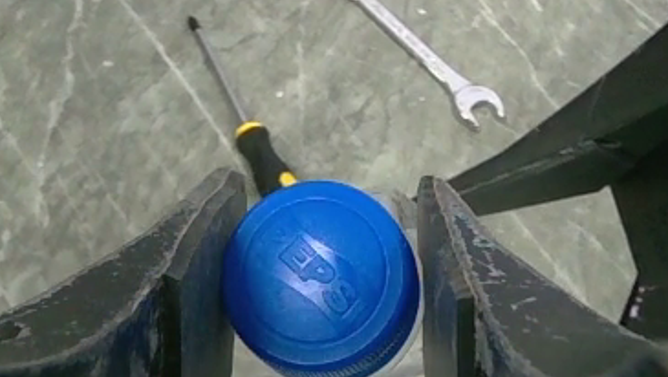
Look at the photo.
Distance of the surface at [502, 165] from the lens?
234mm
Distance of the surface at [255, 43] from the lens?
523mm
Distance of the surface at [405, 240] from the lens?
128mm
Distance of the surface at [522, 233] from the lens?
494mm
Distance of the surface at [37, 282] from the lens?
420mm
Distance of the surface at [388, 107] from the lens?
519mm
